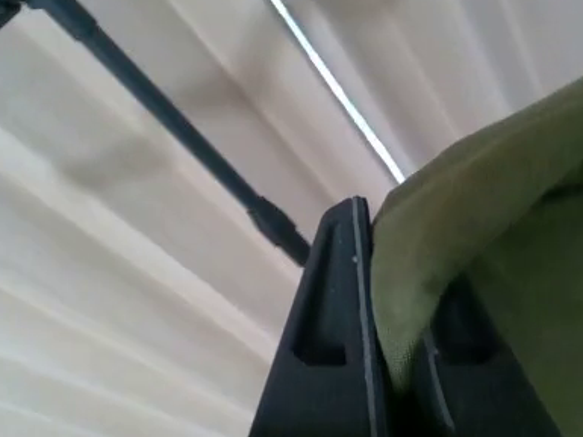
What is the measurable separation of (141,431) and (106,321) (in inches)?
15.80

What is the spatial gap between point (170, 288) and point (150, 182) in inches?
8.51

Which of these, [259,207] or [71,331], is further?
[71,331]

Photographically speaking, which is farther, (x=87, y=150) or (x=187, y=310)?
(x=187, y=310)

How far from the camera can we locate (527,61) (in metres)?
0.663

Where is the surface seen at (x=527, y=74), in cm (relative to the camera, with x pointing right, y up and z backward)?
(34.4, 21.0, -68.8)

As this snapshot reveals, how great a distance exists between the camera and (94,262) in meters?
0.794

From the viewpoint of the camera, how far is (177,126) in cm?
41.9

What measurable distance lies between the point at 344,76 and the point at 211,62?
0.561 feet

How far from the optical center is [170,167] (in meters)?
0.701

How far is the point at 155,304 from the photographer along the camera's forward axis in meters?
0.868

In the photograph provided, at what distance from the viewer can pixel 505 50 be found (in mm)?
649

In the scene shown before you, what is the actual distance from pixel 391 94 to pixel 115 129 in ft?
1.204

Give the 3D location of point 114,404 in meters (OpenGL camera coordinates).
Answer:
(-0.372, -0.396, -1.062)

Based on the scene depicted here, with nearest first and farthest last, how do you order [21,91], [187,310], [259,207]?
1. [259,207]
2. [21,91]
3. [187,310]

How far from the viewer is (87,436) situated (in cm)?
113.3

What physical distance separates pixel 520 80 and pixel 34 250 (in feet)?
2.507

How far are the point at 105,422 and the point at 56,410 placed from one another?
4.18 inches

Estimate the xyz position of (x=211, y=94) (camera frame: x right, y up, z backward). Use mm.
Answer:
(-101, 160, -653)

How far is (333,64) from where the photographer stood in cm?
64.2

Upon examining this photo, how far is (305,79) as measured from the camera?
2.127 feet

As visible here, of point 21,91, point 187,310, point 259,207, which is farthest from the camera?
point 187,310

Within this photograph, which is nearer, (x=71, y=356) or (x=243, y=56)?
(x=243, y=56)
